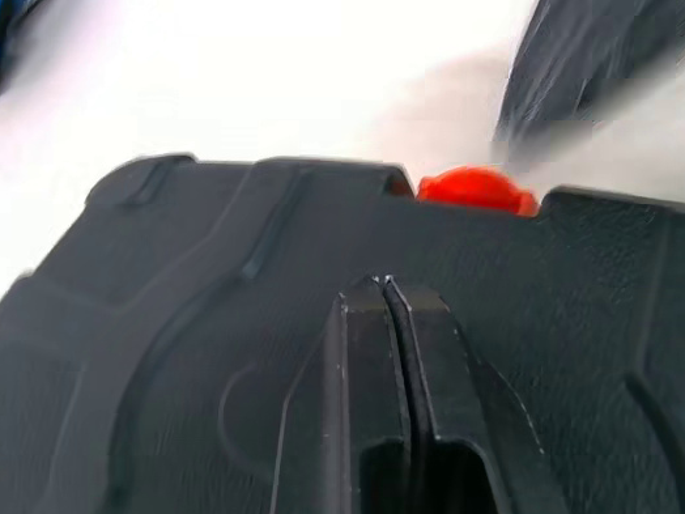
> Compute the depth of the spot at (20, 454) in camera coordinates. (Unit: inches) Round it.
4 in
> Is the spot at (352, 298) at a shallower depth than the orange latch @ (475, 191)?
yes
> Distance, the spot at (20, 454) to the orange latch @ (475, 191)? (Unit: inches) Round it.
5 in
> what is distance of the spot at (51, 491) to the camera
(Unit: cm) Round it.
10 cm
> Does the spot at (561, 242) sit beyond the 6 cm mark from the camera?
yes
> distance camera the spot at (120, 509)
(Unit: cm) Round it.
10 cm
